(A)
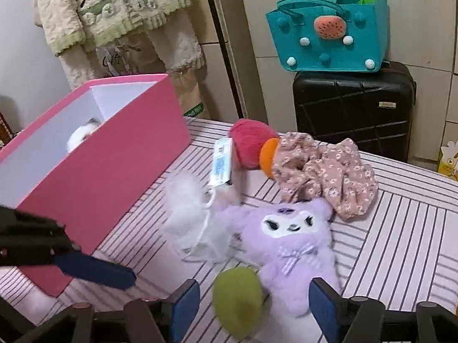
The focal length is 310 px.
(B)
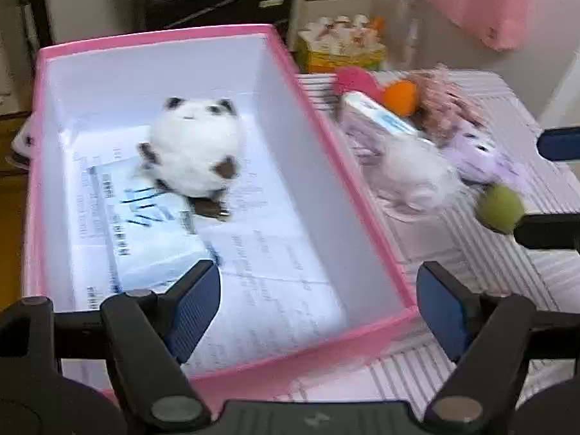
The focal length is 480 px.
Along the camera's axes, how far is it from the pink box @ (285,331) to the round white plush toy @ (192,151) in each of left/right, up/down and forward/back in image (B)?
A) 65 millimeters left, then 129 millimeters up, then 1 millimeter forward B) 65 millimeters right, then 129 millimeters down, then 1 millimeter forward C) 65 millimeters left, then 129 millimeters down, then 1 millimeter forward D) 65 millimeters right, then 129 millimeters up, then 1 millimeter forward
A) 65 millimeters left, then 129 millimeters up, then 1 millimeter forward
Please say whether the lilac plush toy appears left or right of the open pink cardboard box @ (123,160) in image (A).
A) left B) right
B) right
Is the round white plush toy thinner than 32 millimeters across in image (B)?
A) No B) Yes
A) No
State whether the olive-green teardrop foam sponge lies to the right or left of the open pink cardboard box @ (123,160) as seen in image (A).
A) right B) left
A) right
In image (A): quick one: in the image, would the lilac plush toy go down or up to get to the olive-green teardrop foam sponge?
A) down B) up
A) down
